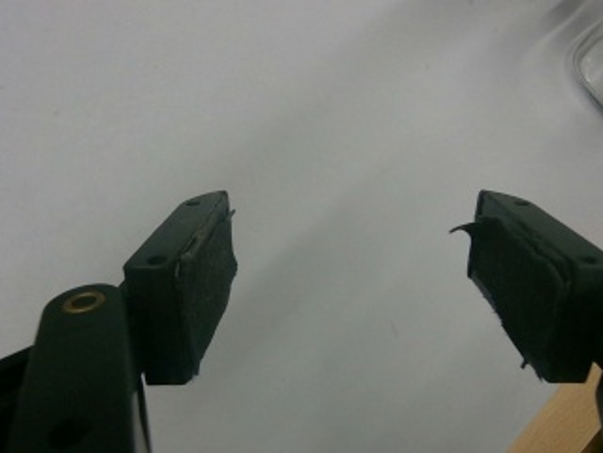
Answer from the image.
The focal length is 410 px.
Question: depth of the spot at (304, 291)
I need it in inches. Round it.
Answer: about 8in

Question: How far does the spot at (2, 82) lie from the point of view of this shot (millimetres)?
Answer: about 214mm

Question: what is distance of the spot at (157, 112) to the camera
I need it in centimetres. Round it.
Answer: about 21cm

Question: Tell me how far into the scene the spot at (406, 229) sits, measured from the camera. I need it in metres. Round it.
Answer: about 0.20m

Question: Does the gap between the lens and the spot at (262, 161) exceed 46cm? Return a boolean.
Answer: false

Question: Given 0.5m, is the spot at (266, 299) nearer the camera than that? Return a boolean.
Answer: true

